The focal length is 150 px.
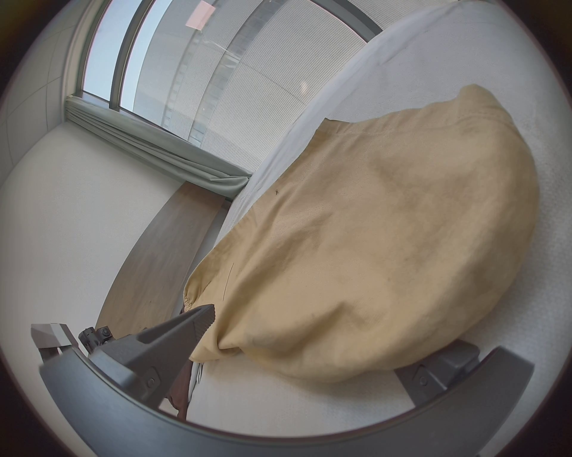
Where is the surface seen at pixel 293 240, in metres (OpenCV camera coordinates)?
(0.007, 0.009, 0.126)

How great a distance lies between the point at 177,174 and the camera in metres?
1.038

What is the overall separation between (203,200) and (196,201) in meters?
0.064

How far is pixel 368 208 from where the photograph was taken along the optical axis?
3.45 inches

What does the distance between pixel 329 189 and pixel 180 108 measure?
1475 millimetres

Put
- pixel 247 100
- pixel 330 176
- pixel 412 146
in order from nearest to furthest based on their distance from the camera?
1. pixel 412 146
2. pixel 330 176
3. pixel 247 100

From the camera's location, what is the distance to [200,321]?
7.4 centimetres

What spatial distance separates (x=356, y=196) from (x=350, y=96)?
28.1cm

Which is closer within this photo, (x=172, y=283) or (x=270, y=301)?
(x=270, y=301)

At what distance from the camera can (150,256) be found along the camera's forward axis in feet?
2.490

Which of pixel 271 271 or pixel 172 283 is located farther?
pixel 172 283

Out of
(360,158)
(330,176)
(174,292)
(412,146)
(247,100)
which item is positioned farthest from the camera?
(247,100)

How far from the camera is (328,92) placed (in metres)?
0.448

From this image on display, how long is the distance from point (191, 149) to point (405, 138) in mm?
1300

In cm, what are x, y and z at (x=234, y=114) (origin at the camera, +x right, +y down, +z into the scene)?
(-37.3, -84.2, 94.5)

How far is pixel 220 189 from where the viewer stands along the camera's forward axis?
3.761 feet

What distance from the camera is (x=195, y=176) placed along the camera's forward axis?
1080 mm

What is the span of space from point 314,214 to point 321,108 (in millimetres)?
436

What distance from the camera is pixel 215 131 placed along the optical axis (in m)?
1.040

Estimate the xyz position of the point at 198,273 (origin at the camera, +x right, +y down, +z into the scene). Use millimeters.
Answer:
(-190, 98, 307)

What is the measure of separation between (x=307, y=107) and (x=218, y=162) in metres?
0.752

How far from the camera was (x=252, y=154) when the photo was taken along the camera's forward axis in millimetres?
1175

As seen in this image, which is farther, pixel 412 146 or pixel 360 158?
pixel 360 158
